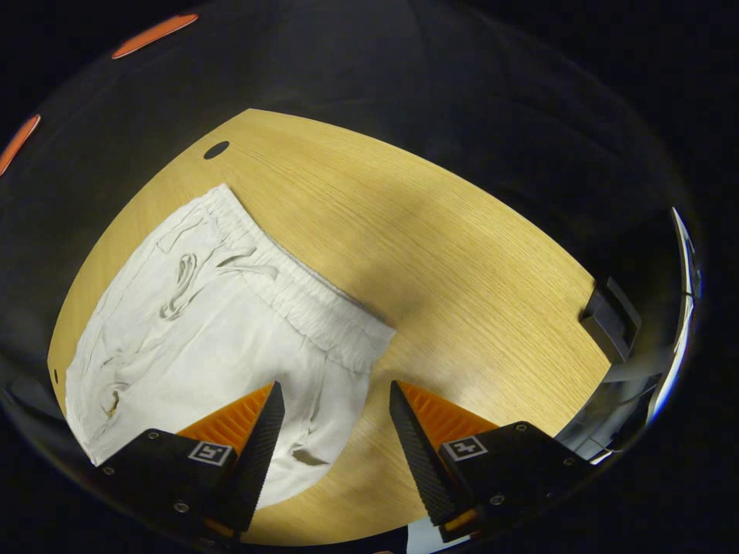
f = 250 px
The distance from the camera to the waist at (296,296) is 20 cm.
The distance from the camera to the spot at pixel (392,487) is 13 cm.
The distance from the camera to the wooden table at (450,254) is 20 cm.
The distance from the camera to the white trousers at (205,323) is 20 cm.
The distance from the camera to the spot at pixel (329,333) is 18 cm.
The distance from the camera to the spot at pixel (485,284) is 19 cm.
